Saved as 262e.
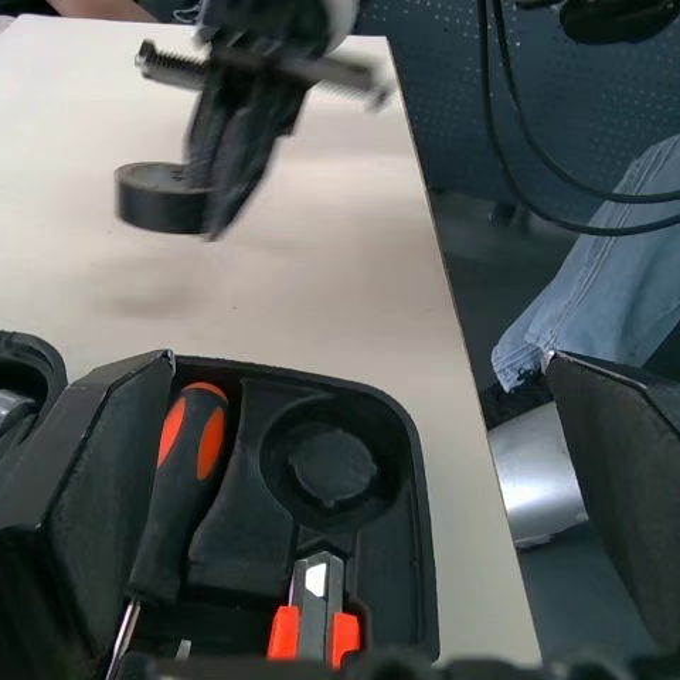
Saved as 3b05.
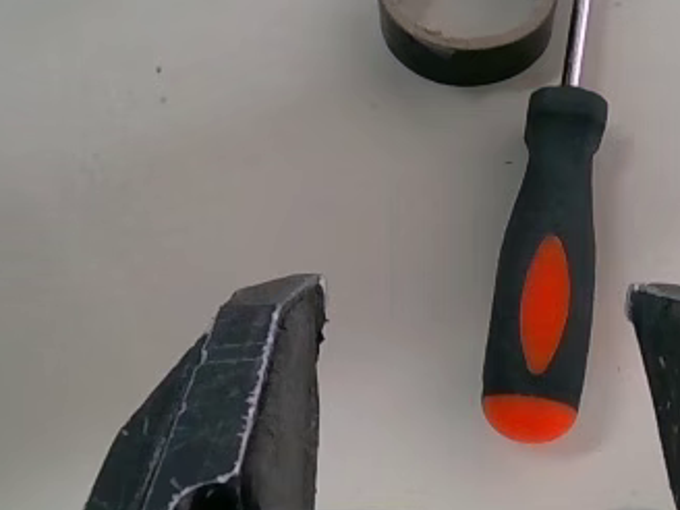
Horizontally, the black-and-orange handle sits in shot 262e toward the left.
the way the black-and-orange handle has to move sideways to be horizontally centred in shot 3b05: left.
